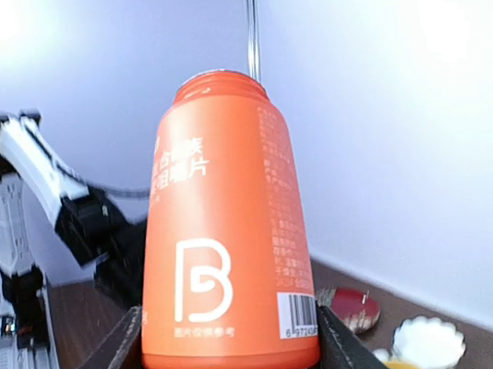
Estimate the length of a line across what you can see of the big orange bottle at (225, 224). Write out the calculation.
Real span: about 4.5 cm
Opposite edges: (148, 224), (303, 224)
Apparent span = 303 - 148 = 155 px
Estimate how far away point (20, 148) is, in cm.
37.2
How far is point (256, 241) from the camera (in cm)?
7.5
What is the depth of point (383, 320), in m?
0.528
